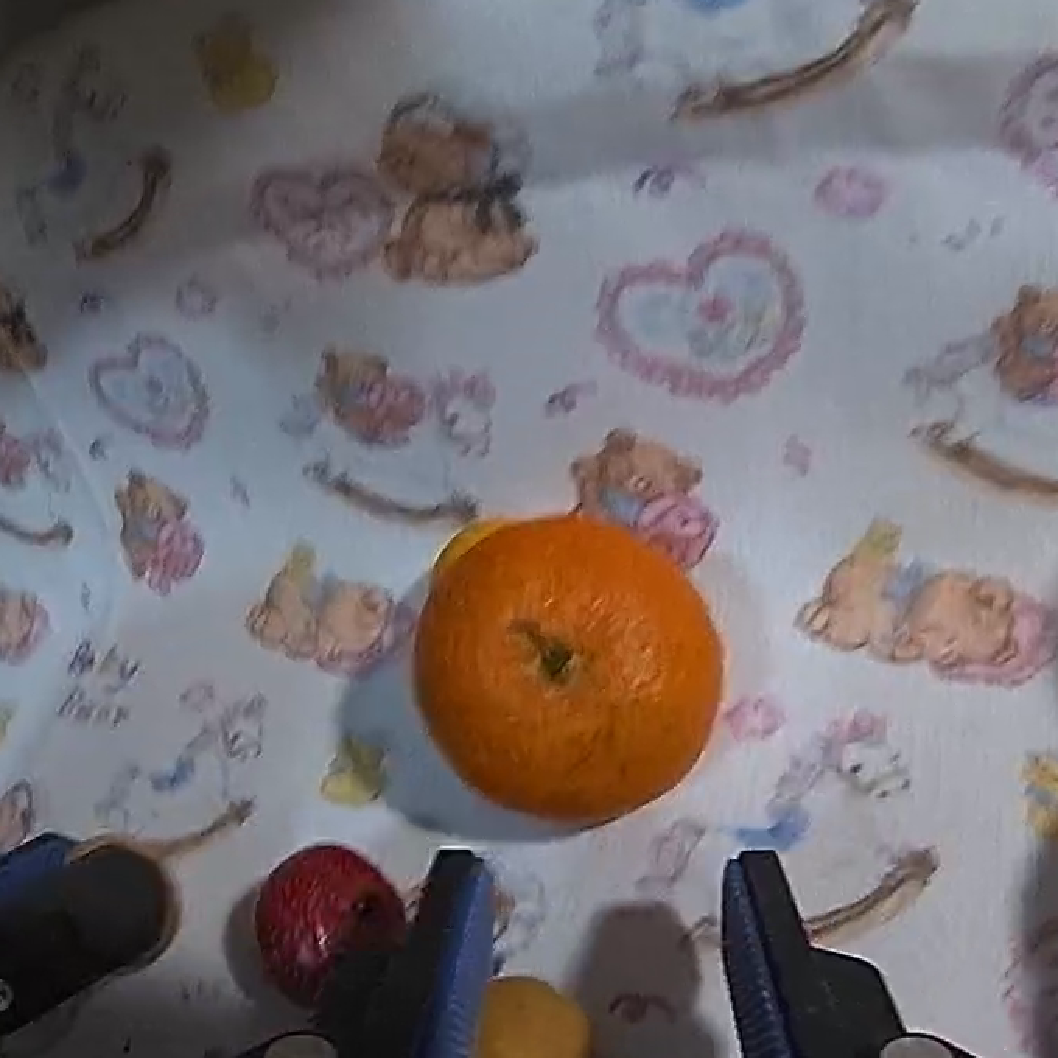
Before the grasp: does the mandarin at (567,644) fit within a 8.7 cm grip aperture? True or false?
true
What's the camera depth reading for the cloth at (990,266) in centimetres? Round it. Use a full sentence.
The camera's distance to the cloth at (990,266) comes out to 14 cm.
